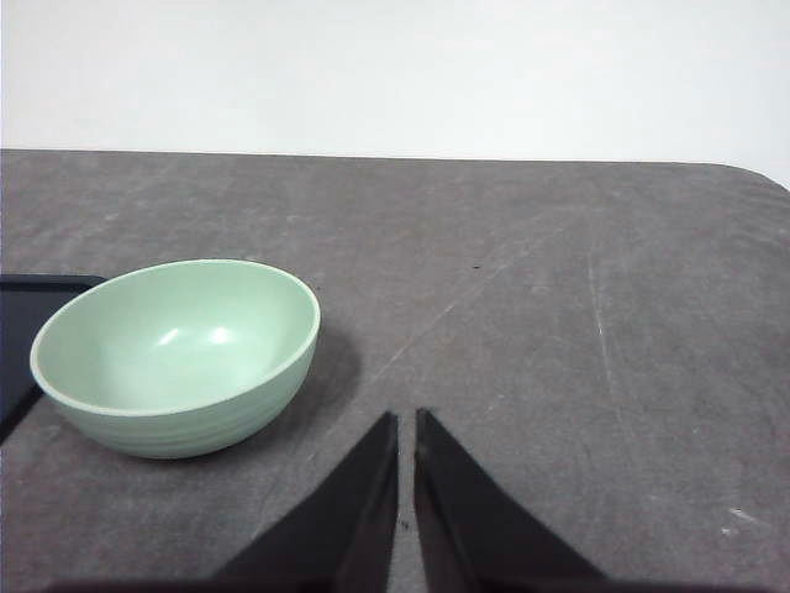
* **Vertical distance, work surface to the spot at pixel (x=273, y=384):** 2.0 in
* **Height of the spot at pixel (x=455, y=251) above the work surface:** 0.0 in
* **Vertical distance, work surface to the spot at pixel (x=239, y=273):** 1.9 in
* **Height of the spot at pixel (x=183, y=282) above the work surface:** 1.7 in
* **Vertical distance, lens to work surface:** 8.6 in
